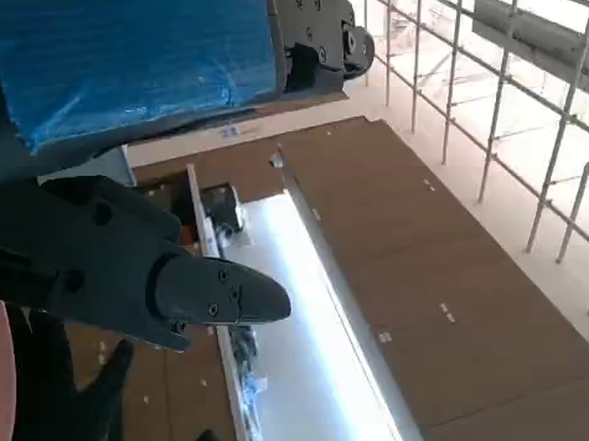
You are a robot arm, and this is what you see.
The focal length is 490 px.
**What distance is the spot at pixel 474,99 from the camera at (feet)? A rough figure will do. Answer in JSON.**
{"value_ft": 9}

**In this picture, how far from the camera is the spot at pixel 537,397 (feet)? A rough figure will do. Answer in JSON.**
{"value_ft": 5}

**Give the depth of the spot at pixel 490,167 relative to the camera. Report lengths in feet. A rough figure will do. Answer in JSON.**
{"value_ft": 9}

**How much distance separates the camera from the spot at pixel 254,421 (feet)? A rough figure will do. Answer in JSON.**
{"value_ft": 6}

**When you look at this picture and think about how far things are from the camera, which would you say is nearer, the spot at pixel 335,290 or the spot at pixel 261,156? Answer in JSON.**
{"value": "spot at pixel 335,290"}

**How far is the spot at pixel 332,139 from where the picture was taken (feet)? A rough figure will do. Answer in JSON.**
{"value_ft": 10}

